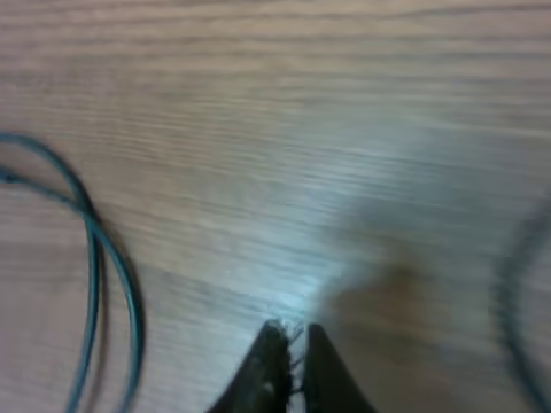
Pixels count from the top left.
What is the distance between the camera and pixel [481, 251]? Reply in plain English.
About 0.131 m.
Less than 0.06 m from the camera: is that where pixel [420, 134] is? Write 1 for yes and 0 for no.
0
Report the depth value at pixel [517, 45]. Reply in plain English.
Maybe 0.136 m.
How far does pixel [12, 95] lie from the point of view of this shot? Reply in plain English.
It's about 0.194 m away.
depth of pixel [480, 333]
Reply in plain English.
Somewhere near 0.128 m.
